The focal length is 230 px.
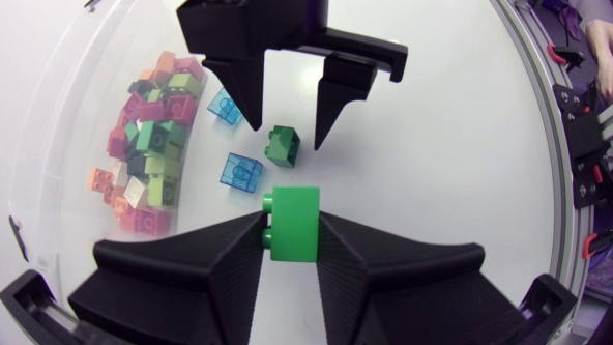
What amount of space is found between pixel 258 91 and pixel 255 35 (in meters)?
0.11

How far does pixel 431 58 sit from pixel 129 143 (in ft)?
1.10

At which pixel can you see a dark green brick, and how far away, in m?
(284, 146), 0.207 m

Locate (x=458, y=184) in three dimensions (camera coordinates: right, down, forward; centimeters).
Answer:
(15.4, 1.5, 20.2)

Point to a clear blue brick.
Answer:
[243, 171]

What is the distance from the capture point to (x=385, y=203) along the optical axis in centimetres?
21.1

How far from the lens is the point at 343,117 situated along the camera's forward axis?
235mm

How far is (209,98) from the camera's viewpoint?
270 millimetres

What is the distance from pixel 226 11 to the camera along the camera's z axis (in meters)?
0.07

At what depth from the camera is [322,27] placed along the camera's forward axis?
12.4 cm

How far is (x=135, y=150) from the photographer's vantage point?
16.9 cm

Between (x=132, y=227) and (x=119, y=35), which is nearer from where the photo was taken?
(x=119, y=35)

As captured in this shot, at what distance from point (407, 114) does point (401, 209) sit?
98 millimetres

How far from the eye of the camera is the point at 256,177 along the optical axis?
0.23 m

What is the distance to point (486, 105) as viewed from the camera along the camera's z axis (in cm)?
21.1

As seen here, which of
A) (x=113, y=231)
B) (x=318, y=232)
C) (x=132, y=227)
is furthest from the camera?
(x=132, y=227)

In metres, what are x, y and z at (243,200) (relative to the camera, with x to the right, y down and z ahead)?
(-0.064, 0.029, 0.234)

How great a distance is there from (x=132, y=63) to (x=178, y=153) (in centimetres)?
12.1

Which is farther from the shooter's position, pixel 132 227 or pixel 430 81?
pixel 430 81

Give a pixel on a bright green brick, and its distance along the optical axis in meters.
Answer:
(293, 225), 0.099 meters
